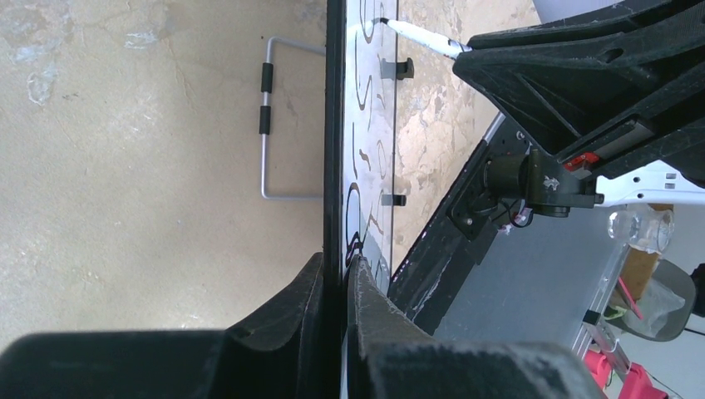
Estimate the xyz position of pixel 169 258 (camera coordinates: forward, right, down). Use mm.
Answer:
(305, -162, 48)

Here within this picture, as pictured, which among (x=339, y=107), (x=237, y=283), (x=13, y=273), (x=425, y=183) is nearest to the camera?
(x=339, y=107)

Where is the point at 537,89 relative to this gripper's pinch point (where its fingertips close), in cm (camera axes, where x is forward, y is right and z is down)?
(4.2, 10.4, -8.5)

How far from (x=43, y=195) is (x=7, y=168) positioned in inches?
1.02

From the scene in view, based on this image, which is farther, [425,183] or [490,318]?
[490,318]

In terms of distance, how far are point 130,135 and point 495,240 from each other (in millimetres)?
495

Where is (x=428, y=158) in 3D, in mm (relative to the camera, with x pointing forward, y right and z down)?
(468, 92, -58)

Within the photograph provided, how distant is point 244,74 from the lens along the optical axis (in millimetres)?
326

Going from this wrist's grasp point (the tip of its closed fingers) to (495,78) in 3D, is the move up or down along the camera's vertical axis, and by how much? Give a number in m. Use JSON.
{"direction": "up", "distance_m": 0.095}

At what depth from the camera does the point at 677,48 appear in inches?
5.29

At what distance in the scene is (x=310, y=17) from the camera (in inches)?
14.03

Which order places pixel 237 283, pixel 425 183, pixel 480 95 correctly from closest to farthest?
pixel 237 283 → pixel 425 183 → pixel 480 95

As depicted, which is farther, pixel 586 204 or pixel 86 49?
pixel 586 204

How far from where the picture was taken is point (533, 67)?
0.18m

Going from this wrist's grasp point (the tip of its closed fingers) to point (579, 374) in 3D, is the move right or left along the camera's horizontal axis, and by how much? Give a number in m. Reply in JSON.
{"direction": "right", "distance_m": 0.028}

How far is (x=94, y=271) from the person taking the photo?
276 millimetres

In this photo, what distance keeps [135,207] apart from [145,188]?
17mm

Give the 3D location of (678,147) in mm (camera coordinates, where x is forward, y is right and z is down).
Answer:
(154, 140, -24)

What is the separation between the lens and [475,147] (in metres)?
0.52

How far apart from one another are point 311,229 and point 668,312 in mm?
1315

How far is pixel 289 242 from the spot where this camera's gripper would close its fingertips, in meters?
0.23

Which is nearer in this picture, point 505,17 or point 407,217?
point 407,217

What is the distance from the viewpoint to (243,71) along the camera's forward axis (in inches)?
12.79

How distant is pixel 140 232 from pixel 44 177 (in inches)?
2.90

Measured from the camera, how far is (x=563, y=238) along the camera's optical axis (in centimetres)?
67.6

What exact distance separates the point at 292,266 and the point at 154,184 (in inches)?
5.91

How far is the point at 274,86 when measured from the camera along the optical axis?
1.125 ft
